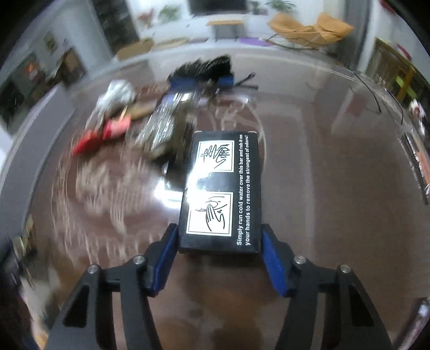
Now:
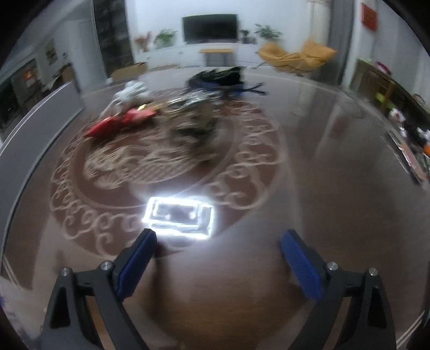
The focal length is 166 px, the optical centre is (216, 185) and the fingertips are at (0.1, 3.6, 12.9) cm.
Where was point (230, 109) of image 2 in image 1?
[214, 110]
